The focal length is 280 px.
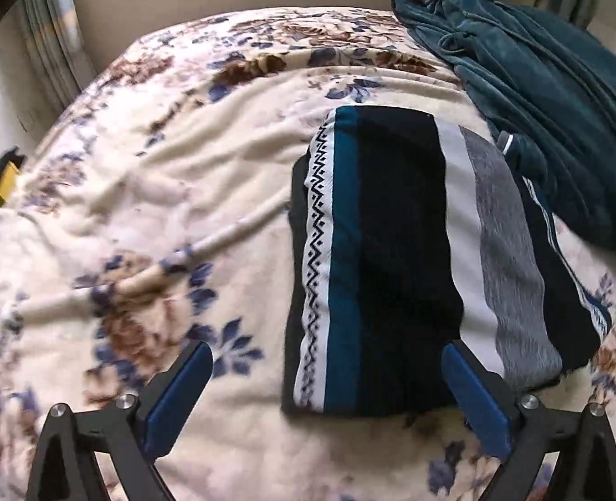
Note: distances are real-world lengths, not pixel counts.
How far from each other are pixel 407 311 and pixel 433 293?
2.1cm

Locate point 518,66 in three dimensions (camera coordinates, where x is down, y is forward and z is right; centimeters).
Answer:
(-34.5, 31.7, 37.3)

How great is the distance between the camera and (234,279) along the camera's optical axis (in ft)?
0.72

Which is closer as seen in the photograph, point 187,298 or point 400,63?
point 187,298

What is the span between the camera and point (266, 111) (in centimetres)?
33.4

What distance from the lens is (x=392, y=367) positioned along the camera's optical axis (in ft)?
0.50

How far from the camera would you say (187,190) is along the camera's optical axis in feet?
0.90

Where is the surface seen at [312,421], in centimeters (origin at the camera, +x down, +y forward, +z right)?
(12.0, 17.2, 0.1)

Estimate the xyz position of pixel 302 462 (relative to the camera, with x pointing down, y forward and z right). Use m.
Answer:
(0.148, 0.156, -0.006)

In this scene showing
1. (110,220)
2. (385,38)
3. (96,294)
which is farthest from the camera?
(385,38)

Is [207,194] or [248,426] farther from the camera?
[207,194]

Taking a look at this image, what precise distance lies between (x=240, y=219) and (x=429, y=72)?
0.45 metres

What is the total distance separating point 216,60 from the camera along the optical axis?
0.46 meters

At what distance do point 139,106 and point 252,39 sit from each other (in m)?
0.30

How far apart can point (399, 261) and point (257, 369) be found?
0.13m

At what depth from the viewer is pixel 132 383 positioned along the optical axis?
0.17 m

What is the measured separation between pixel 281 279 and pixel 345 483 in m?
0.17

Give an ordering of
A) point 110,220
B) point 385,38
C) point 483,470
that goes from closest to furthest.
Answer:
1. point 483,470
2. point 110,220
3. point 385,38

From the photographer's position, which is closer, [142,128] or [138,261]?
[138,261]

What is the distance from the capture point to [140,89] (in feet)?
1.45

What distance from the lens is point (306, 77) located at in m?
0.38

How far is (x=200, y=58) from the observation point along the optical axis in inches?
18.75

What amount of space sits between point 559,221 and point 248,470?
490mm
